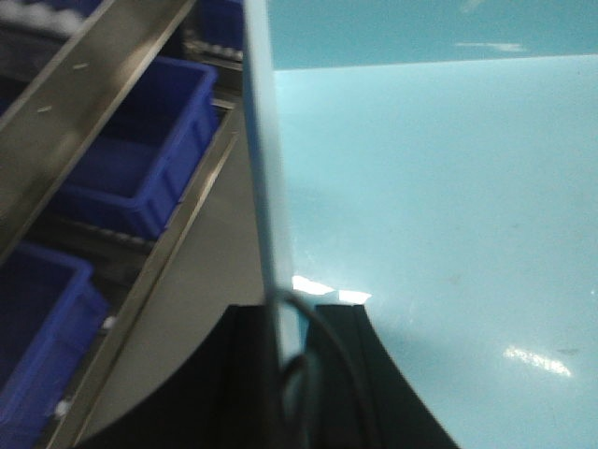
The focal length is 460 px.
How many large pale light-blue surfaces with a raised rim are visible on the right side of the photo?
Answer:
There is one.
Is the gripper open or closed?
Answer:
It cannot be determined with certainty, because the dark shape at the bottom edge is too blurred to show whether the gripper is open or closed.
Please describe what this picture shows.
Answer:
The picture shows a large, shiny pale light-blue container on the right, dark blue containers beside metallic rails on the left, a grey area between them, and a blurred dark shape at the bottom edge.
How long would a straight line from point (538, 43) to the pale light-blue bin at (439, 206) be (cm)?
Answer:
10.0
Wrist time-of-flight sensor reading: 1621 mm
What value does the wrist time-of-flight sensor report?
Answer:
The wrist time-of-flight sensor reports 1621 mm.
